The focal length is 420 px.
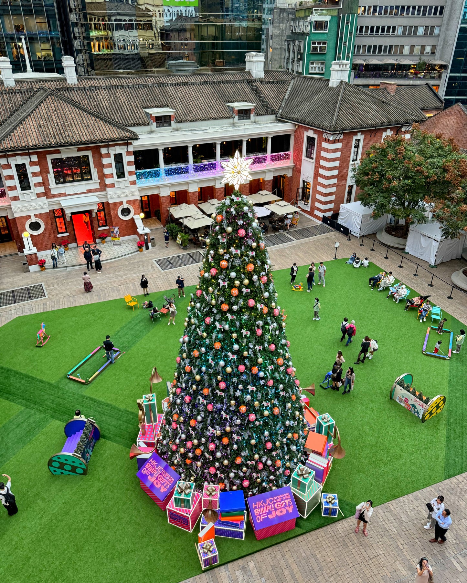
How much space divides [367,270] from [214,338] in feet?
59.4

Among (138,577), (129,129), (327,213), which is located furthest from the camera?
(327,213)

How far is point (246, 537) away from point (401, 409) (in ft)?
26.6

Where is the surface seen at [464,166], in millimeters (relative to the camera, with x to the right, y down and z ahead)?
(12983, -7044, 23609)

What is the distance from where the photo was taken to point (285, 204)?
31656 mm

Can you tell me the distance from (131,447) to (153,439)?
1.05 metres

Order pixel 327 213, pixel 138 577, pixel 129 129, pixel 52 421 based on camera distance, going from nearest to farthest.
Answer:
pixel 138 577 < pixel 52 421 < pixel 129 129 < pixel 327 213

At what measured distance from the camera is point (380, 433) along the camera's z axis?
15742 mm

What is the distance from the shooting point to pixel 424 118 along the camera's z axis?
1347 inches

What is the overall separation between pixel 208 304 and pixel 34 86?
2777cm

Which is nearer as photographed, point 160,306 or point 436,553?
point 436,553

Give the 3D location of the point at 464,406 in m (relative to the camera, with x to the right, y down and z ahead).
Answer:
(9.29, 4.64, 16.94)

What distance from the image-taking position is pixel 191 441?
1245 cm

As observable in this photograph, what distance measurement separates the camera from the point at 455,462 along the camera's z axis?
1467 centimetres

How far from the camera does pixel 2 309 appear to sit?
75.4 ft

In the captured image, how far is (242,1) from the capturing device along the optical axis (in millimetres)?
53906

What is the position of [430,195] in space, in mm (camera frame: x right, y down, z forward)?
(12142, -5932, 25875)

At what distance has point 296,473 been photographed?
42.3 ft

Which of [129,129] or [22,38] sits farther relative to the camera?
[22,38]

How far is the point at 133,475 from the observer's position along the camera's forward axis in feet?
46.2

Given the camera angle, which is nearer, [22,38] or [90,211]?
[90,211]

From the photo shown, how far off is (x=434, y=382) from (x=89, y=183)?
914 inches

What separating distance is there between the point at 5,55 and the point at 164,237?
3827 cm
